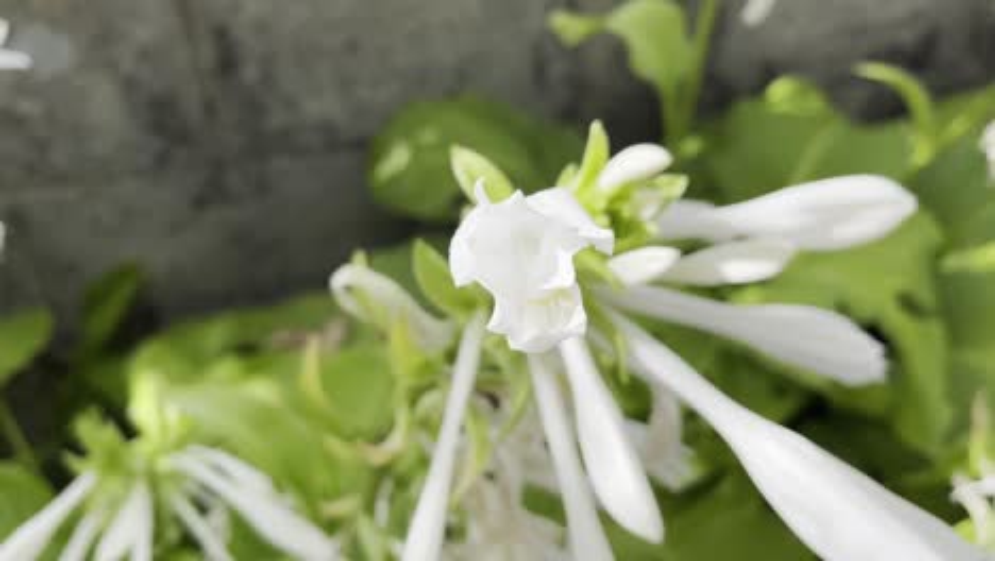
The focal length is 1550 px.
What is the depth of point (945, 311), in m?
0.43
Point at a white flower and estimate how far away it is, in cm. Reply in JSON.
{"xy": [800, 215], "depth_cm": 29.5}
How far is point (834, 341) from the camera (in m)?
0.31
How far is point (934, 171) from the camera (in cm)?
45.3
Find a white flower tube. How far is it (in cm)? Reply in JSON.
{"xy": [770, 330], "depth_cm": 30.7}
